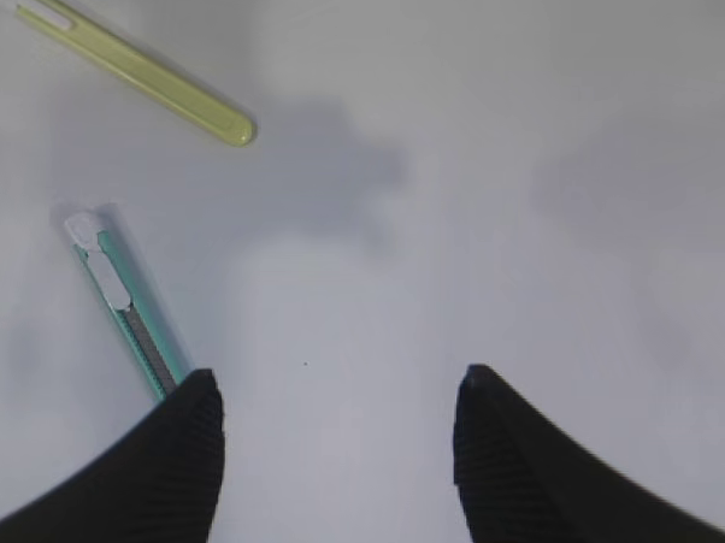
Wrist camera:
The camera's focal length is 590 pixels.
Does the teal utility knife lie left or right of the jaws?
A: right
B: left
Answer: B
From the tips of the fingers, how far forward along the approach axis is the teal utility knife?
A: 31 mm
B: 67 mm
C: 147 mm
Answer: C
